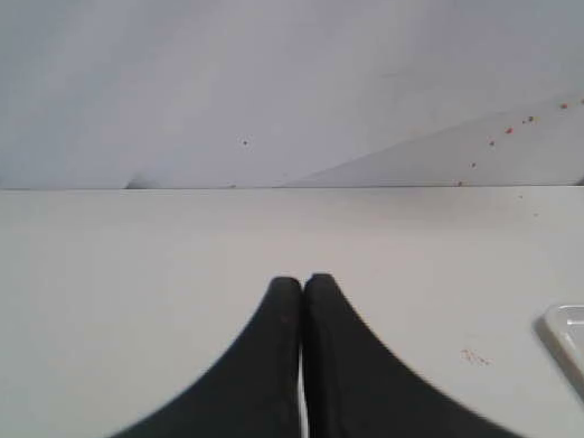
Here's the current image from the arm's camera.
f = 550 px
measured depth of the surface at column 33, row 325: 0.45 meters
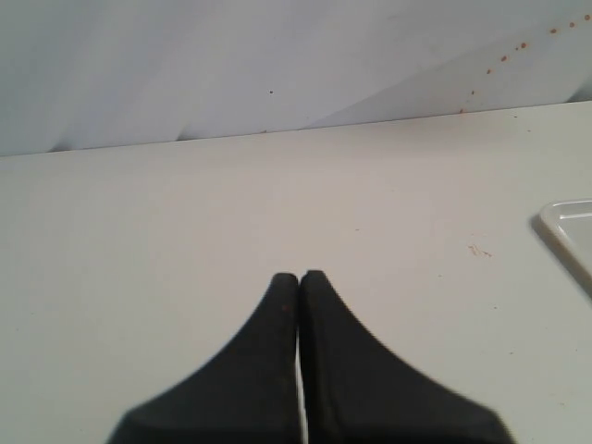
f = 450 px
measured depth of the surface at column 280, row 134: 0.64 meters
